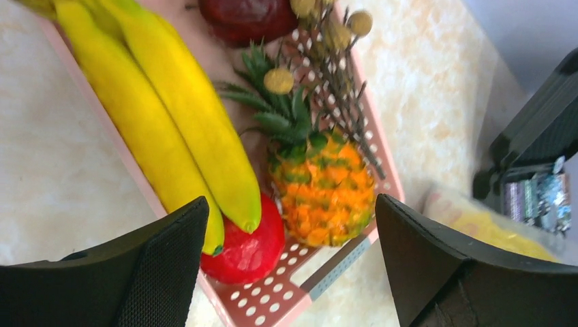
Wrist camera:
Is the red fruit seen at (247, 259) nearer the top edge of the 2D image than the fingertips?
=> No.
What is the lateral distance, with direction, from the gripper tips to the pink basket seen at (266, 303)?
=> 22 mm to the left.
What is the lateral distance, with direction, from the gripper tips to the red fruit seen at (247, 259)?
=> 35 mm to the left.
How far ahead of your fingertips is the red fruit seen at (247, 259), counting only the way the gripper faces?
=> ~7 mm.
